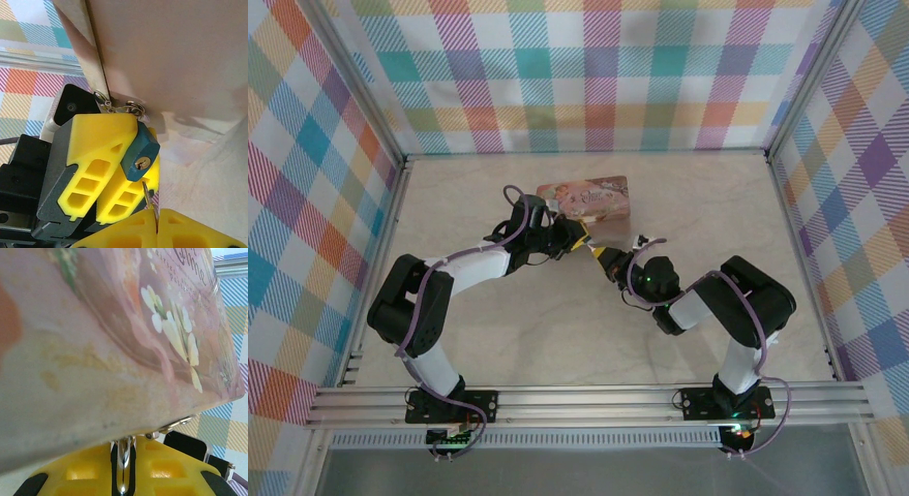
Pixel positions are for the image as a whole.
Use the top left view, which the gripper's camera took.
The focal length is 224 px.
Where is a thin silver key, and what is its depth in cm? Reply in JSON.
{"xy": [146, 192], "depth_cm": 13.1}
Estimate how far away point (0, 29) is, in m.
0.63
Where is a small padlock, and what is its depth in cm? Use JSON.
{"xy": [140, 149], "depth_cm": 11.0}
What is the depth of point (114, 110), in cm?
14.4
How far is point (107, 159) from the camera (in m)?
0.12
